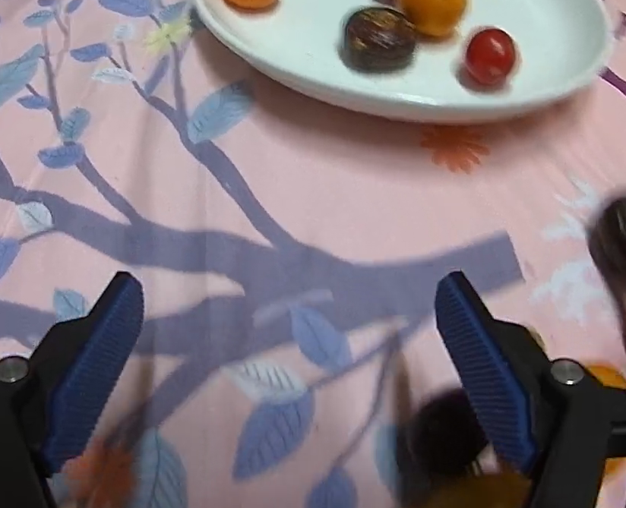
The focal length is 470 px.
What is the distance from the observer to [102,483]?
5.27 inches

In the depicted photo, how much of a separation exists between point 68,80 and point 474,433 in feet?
0.850

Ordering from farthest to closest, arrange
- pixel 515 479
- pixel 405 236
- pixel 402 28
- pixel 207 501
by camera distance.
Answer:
pixel 402 28 > pixel 405 236 > pixel 207 501 > pixel 515 479

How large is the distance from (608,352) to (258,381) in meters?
0.136

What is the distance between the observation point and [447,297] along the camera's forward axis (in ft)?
0.378

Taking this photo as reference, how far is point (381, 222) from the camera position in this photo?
0.188 metres

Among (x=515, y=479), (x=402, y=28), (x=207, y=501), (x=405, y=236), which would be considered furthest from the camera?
(x=402, y=28)

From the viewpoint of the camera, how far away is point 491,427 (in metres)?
0.085

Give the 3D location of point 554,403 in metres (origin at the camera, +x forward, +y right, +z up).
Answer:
(0.076, 0.044, -0.030)

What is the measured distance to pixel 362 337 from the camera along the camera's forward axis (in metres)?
0.164

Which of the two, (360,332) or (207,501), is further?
(360,332)

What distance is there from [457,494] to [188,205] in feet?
0.482

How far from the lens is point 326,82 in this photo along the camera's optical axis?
0.573ft

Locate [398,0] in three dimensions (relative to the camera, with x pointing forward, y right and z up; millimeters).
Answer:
(222, 48, 135)

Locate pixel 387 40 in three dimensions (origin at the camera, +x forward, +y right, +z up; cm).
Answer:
(20.7, 3.7, 10.2)

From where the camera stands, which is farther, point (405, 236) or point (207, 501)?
point (405, 236)

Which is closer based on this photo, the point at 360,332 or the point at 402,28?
the point at 360,332

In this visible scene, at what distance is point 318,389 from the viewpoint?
15.5cm

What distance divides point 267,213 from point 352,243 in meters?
0.036

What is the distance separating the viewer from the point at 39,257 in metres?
0.175

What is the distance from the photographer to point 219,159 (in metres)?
0.198

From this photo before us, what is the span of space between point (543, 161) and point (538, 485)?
0.183 m

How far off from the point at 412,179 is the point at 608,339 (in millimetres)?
111
